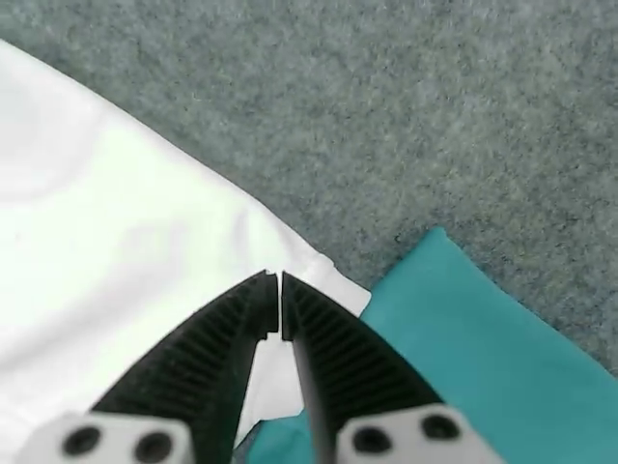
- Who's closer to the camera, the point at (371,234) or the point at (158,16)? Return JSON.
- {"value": "point at (158,16)"}
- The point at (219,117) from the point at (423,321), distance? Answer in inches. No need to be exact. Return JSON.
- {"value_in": 4}
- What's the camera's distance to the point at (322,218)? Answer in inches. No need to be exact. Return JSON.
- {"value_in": 7}
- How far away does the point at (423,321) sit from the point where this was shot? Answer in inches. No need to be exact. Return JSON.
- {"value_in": 7}
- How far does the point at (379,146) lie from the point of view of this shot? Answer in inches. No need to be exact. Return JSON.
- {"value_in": 7}
